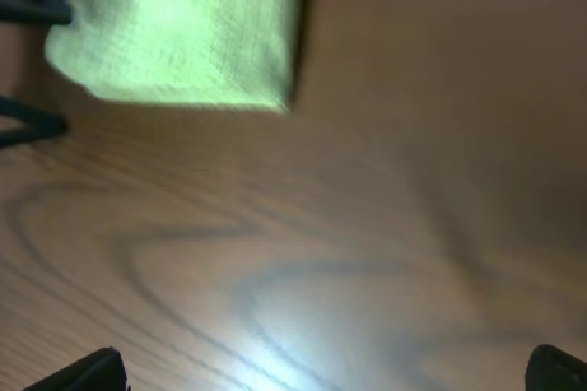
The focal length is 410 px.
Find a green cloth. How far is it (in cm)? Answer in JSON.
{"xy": [152, 51], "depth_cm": 23.6}
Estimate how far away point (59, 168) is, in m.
0.30
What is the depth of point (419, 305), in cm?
21.3
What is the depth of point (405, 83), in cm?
22.7
